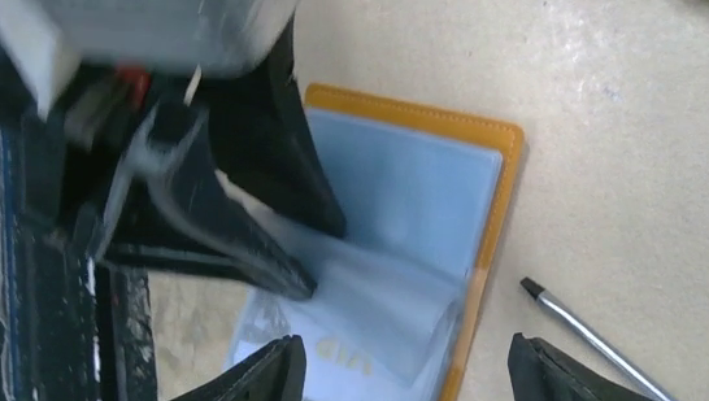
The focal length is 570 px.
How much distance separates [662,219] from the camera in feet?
0.649

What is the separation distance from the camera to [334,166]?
248mm

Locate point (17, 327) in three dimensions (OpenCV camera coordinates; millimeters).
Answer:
(-189, 73, 336)

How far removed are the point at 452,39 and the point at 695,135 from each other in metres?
0.105

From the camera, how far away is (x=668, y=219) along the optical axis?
197 millimetres

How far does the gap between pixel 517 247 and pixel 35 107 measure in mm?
166

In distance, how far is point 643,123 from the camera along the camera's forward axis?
8.04 inches

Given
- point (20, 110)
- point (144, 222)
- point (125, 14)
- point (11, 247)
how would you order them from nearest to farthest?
1. point (125, 14)
2. point (20, 110)
3. point (144, 222)
4. point (11, 247)

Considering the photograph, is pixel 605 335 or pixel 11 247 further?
pixel 11 247

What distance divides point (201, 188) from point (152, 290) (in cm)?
16.5

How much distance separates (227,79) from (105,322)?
0.189 metres

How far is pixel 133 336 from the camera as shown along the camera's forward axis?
0.308 metres

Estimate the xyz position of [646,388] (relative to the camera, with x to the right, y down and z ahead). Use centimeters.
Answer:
(10.5, 6.8, 19.1)

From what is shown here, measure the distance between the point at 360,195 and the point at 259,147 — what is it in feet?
0.164

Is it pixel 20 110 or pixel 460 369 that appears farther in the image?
pixel 460 369

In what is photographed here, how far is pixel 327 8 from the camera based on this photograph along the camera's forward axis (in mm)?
272

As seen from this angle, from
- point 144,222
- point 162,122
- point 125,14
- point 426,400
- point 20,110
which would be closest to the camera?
point 125,14

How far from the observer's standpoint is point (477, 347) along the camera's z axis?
22.4 cm

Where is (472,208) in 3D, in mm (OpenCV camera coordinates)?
(46, 3, 217)

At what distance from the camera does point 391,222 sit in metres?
0.231

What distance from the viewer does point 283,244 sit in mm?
247

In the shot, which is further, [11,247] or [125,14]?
[11,247]

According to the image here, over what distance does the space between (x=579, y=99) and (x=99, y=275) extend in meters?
0.261
